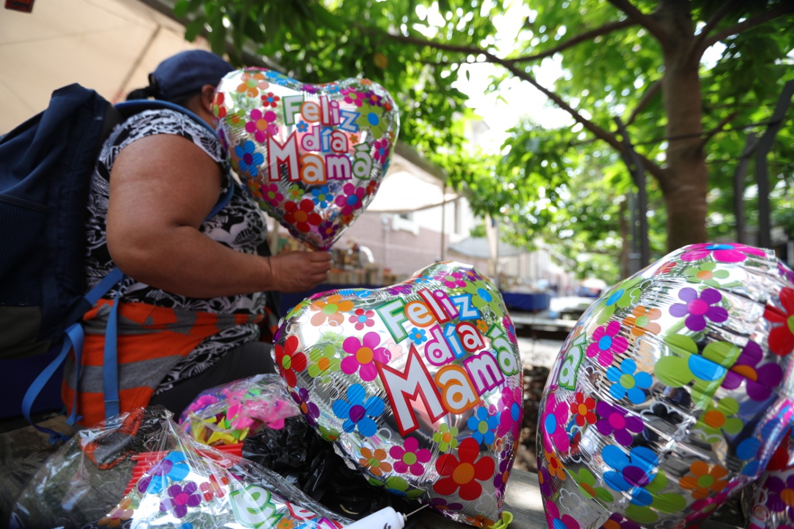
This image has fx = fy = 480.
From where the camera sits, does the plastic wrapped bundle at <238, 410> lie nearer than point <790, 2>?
yes

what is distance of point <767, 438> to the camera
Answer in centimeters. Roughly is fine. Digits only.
58

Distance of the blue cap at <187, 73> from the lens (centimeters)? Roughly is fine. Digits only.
119

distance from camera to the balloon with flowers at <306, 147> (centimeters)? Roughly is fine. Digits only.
103

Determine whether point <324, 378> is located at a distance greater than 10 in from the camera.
yes

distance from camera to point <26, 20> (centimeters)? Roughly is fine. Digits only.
159

